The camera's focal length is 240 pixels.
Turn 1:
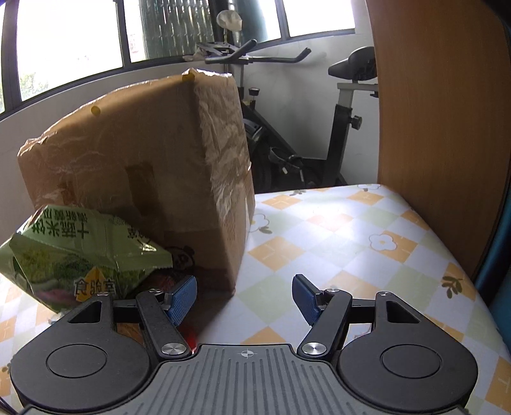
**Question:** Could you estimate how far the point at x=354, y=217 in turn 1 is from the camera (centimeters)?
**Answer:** The depth is 33.4 cm.

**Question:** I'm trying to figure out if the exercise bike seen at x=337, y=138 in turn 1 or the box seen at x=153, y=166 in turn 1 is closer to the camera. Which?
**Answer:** Closer: the box

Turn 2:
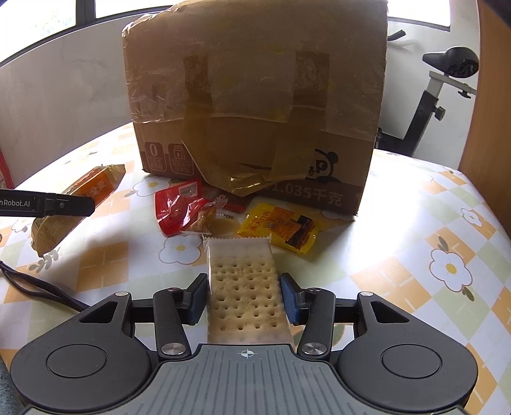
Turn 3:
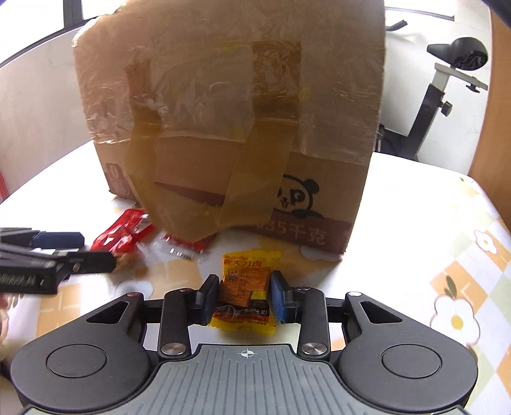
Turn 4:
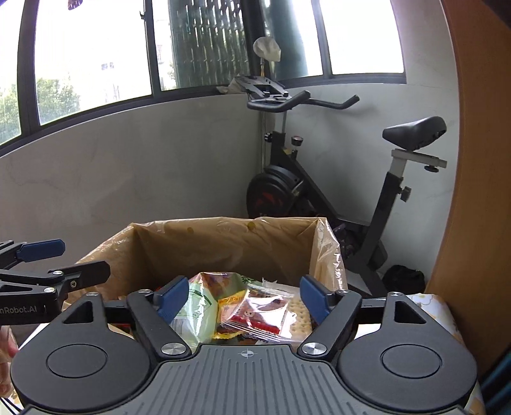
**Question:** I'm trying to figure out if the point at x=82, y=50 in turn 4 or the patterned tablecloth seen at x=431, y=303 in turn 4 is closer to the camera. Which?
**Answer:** That would be the patterned tablecloth seen at x=431, y=303 in turn 4.

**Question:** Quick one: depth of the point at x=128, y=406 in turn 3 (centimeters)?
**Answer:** Close to 3.5 cm.

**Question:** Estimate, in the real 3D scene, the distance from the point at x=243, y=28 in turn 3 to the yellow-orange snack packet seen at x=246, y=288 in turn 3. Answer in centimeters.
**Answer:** Somewhere around 14.1 cm.

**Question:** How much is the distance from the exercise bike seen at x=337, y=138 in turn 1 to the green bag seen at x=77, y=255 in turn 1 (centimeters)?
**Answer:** 83.7 cm or so.

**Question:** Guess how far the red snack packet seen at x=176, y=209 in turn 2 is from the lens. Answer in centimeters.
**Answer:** Close to 22.6 cm.

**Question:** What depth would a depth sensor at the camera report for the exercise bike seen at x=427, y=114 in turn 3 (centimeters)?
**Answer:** Depth: 54.2 cm.

